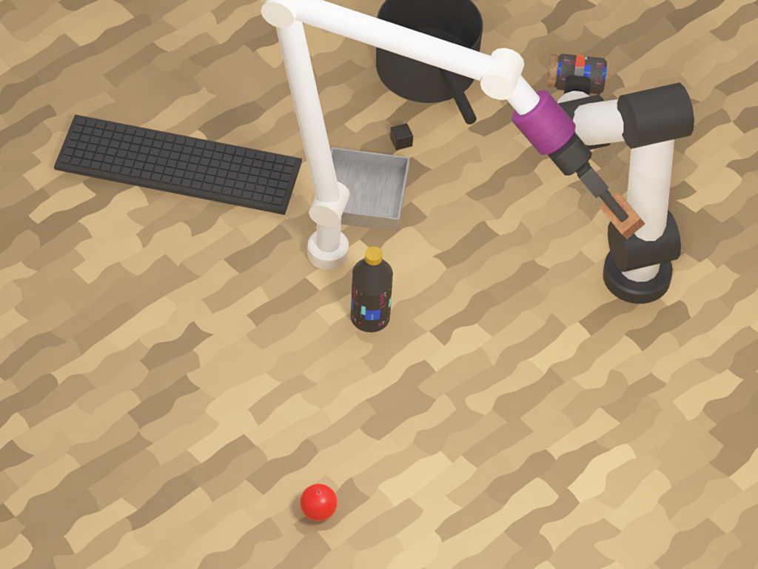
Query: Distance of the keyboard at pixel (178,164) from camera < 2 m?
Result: no
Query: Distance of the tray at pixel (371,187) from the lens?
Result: 4.27 m
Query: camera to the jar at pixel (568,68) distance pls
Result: 4.21 m
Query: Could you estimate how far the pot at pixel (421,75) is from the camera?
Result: 4.35 m
